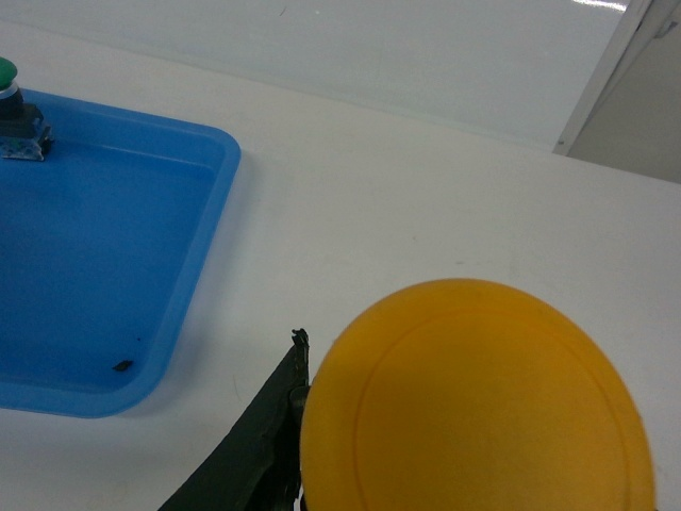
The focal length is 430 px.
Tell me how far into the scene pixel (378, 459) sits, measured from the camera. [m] 0.063m
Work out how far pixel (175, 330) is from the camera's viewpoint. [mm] 265mm
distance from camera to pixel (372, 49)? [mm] 476mm
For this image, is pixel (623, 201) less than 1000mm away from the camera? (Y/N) Y
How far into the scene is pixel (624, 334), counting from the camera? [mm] 372mm
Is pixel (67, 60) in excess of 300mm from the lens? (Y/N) Y
